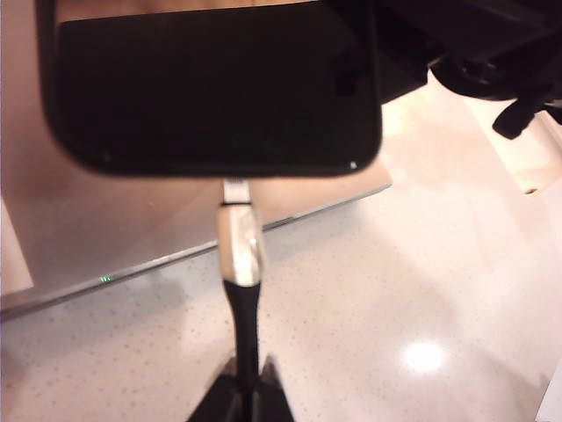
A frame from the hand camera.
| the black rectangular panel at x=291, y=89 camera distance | 0.090 m |
